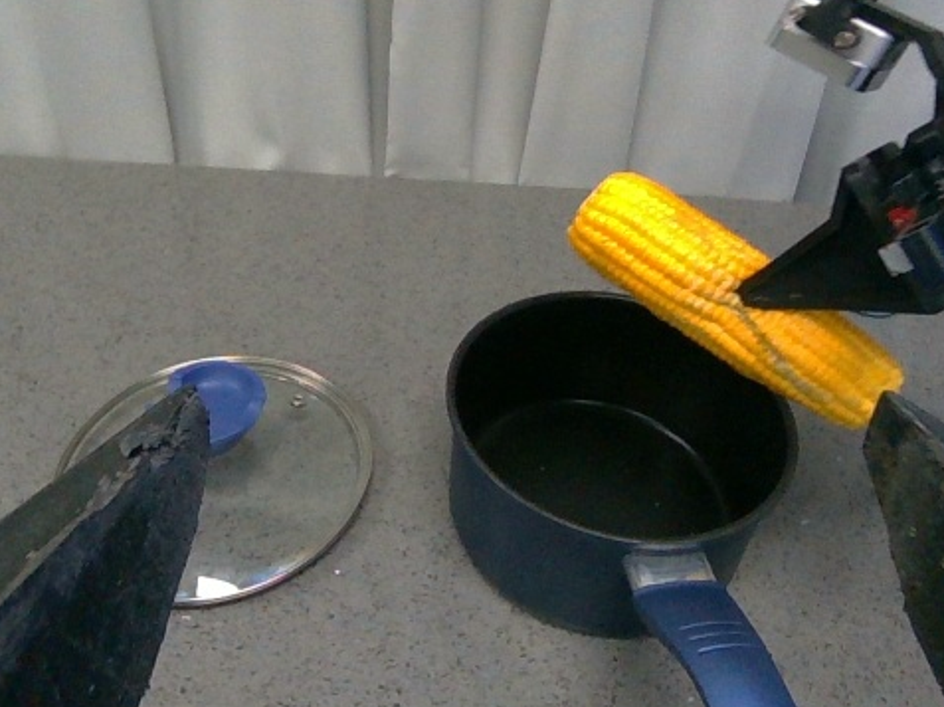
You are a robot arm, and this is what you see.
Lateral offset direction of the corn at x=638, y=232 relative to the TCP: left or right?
Right

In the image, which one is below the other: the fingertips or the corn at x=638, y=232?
The fingertips

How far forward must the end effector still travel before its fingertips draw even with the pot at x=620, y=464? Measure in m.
0.256 m

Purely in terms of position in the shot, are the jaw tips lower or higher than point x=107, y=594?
Higher

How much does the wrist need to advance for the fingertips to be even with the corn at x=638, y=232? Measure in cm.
22.1 cm

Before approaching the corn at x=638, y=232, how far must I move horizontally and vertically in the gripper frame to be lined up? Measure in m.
Right by 0.067 m, down by 0.088 m

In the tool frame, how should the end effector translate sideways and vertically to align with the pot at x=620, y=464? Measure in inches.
Right by 3.3 in, down by 10.0 in

